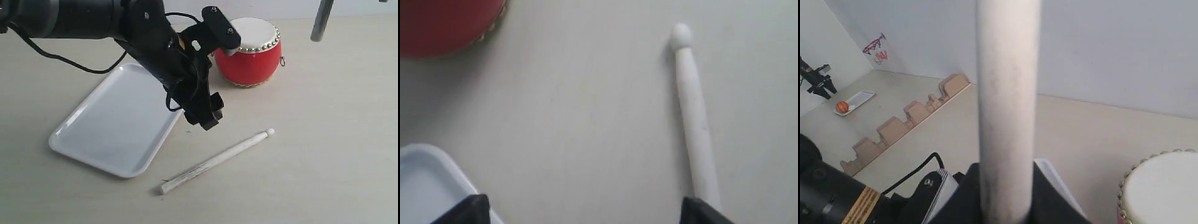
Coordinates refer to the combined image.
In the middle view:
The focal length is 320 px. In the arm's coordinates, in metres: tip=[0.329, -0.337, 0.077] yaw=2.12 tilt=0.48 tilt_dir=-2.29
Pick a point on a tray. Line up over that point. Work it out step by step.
Tray: pixel (414, 180)
Where the gripper would land: (609, 194)
Offset right in the picture ≈ -0.143 m
Offset up in the picture ≈ 0.008 m
Picture right, in the arm's axes = (cos(yaw), sin(yaw)) = (cos(2.12), sin(2.12)) = (-0.522, 0.853)
Picture up, in the arm's axes = (-sin(yaw), cos(yaw)) = (-0.853, -0.522)
Move = offset right × picture right + offset up × picture up = -0.143 × (-0.522, 0.853) + 0.008 × (-0.853, -0.522) = (0.068, -0.126) m
Goal = tip + move = (0.329, -0.337) + (0.068, -0.126) = (0.397, -0.463) m
Length of the move = √(0.068² + (-0.126)²) = 0.143 m
Lined up to begin with (within 0.02 m)? 0.143 ≥ 0.02, so no
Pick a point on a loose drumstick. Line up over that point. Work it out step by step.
Loose drumstick: pixel (697, 127)
Where the gripper would land: (609, 194)
Offset right in the picture ≈ 0.057 m
Offset up in the picture ≈ 0.044 m
Picture right, in the arm's axes = (cos(yaw), sin(yaw)) = (cos(2.12), sin(2.12)) = (-0.522, 0.853)
Picture up, in the arm's axes = (-sin(yaw), cos(yaw)) = (-0.853, -0.522)
Move = offset right × picture right + offset up × picture up = 0.057 × (-0.522, 0.853) + 0.044 × (-0.853, -0.522) = (-0.067, 0.026) m
Goal = tip + move = (0.329, -0.337) + (-0.067, 0.026) = (0.262, -0.311) m
Length of the move = √((-0.067)² + 0.026²) = 0.072 m
Lined up to begin with (within 0.02 m)? 0.072 ≥ 0.02, so no
